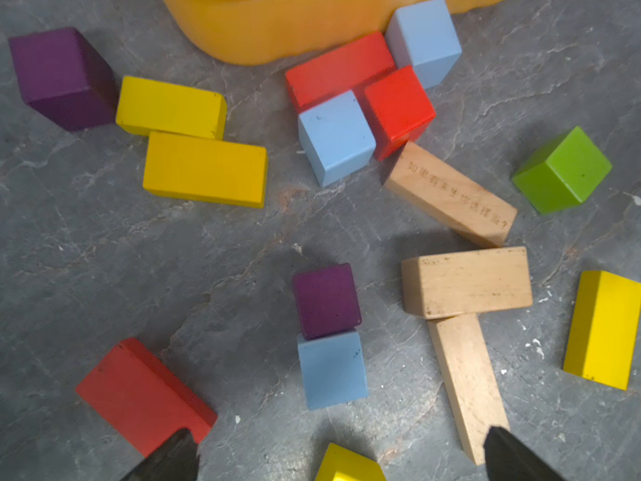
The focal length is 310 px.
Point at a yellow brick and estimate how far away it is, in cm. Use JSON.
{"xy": [609, 295], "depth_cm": 18.4}
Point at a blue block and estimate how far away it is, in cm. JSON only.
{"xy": [421, 34], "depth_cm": 16.4}
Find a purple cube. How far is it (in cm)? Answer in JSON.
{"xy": [64, 75], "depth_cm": 14.2}
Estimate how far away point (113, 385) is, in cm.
14.8
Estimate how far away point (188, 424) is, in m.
0.151
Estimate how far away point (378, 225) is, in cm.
18.5
